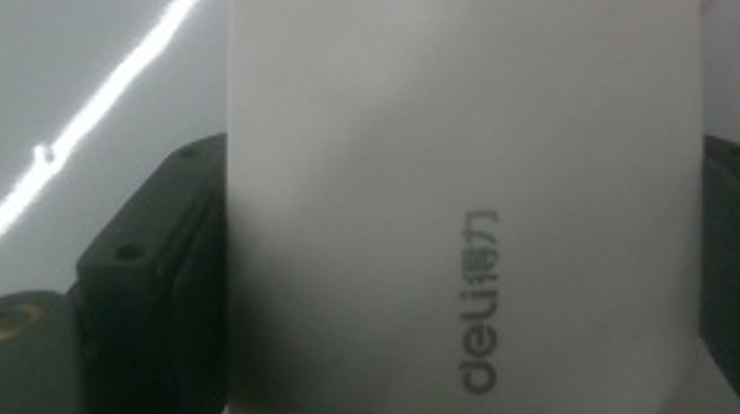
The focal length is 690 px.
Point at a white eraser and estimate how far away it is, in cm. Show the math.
Location: (463, 26)
Endpoints: (229, 151), (700, 151)
Span in the image = 700 - 229 = 471 px
True span ≈ 6.0 cm
Depth = focal length * true span / span in the image = 690 * 6.0 / 471 = 8.8 cm
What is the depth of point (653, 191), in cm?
8.7
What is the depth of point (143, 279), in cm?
6.7
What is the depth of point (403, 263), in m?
0.083
